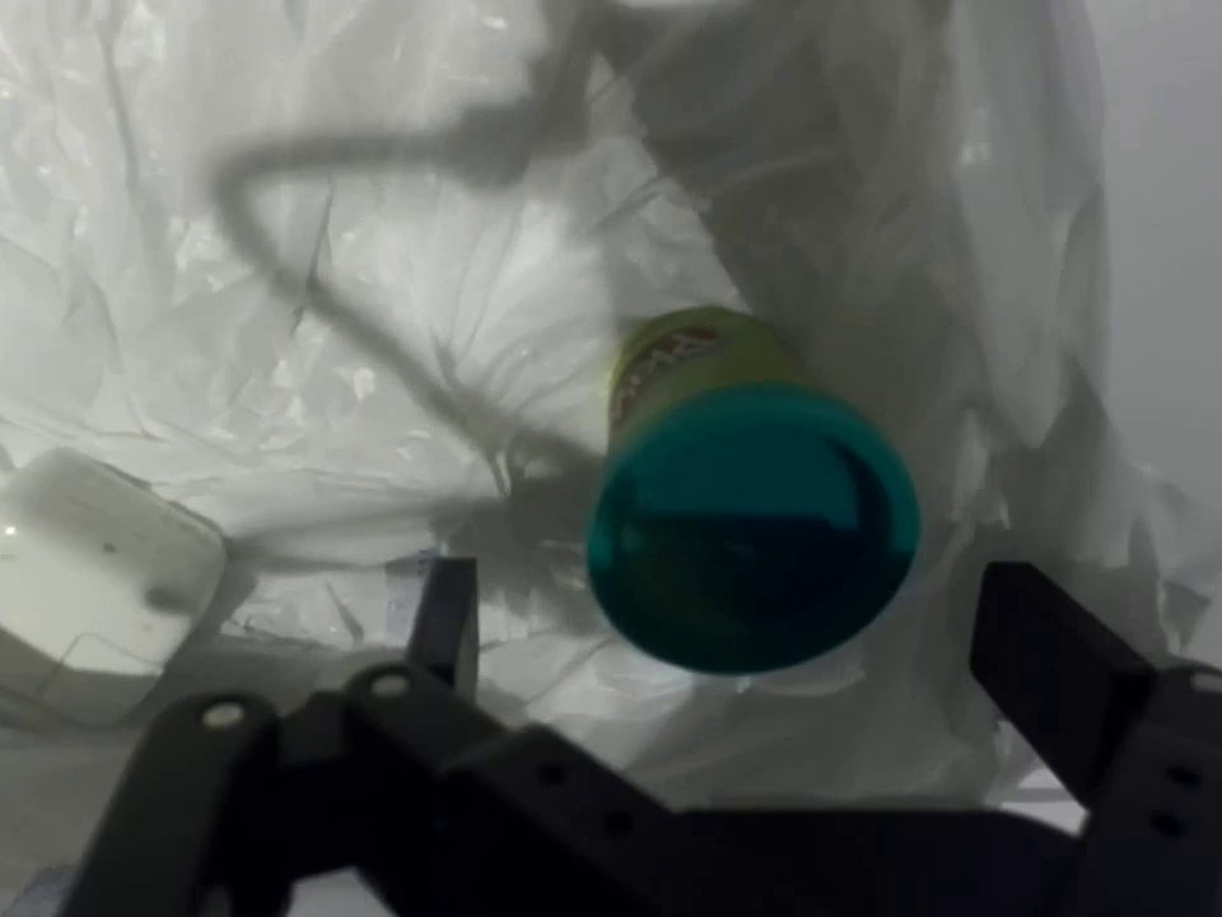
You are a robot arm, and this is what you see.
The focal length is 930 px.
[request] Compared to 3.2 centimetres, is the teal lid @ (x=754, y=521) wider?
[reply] yes
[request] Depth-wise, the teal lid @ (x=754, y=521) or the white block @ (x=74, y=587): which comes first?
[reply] the teal lid
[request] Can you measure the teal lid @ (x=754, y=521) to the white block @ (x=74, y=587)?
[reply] 0.133 metres
